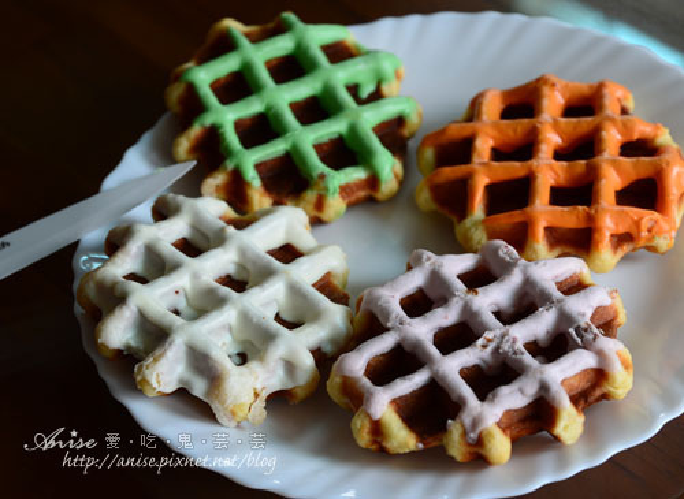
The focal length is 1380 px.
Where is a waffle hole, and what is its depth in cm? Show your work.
Position in the image: (423, 416)
Edges: (394, 408), (458, 412)
Span in pixels = √((458 − 394)² + (412 − 408)²) = 64 px
Physical span ≈ 2.1 cm
Depth = focal length × physical span ÷ span in pixels = 1380 × 2.1 ÷ 64 = 45.3 cm
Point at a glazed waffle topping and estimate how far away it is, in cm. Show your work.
Position in the image: (487, 331)
Edges: (339, 358), (619, 342)
Span in pixels = √((619 − 339)² + (358 − 342)²) = 280 px
Physical span ≈ 9.4 cm
Depth = focal length × physical span ÷ span in pixels = 1380 × 9.4 ÷ 280 = 46.3 cm
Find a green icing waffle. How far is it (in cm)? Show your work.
Position in the image: (285, 116)
Edges: (178, 81), (408, 136)
Span in pixels = √((408 − 178)² + (136 − 81)²) = 236 px
Physical span ≈ 9.5 cm
Depth = focal length × physical span ÷ span in pixels = 1380 × 9.5 ÷ 236 = 55.6 cm
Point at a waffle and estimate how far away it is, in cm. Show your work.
Position in the image: (479, 353)
Edges: (329, 383), (621, 323)
Span in pixels = √((621 − 329)² + (383 − 323)²) = 298 px
Physical span ≈ 10.0 cm
Depth = focal length × physical span ÷ span in pixels = 1380 × 10.0 ÷ 298 = 46.3 cm
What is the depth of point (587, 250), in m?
0.505
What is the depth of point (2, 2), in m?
0.704
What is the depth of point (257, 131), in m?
0.562
